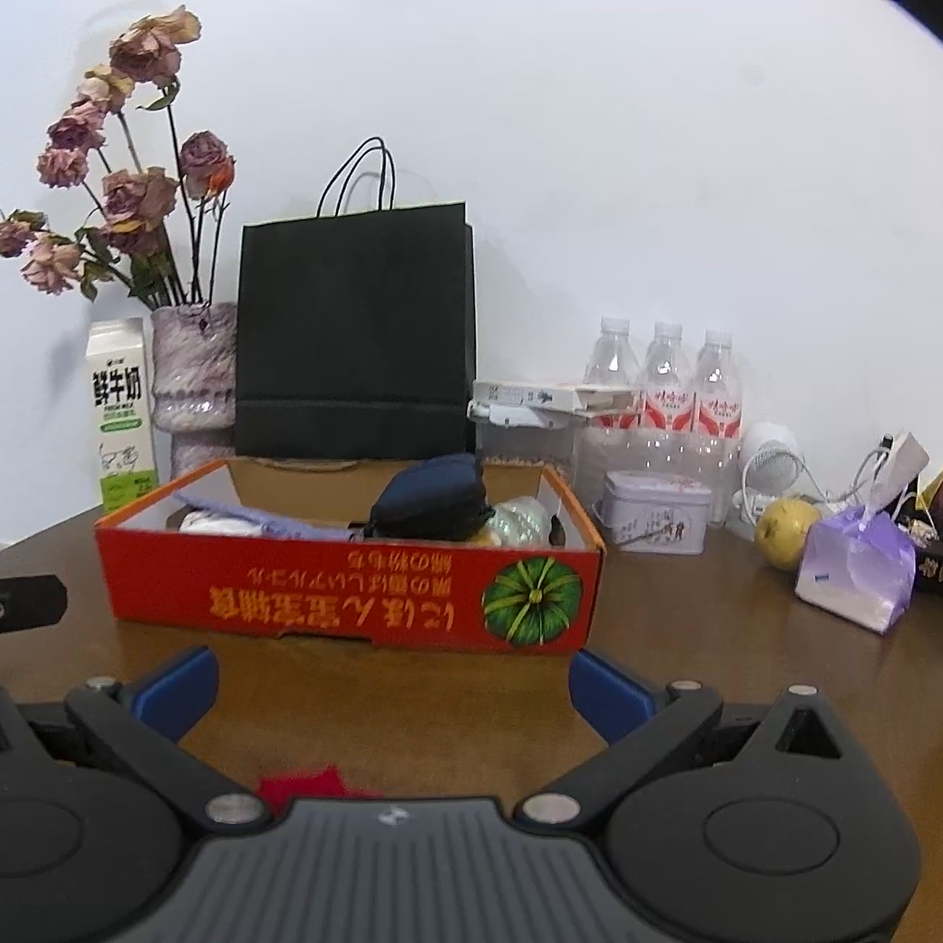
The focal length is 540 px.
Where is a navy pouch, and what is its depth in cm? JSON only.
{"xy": [436, 499], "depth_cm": 30.7}
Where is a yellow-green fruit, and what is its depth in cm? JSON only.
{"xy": [783, 528], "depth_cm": 39.8}
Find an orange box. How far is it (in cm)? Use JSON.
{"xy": [408, 594], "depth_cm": 30.9}
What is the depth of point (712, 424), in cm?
50.0
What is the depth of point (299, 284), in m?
0.512
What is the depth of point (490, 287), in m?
0.569
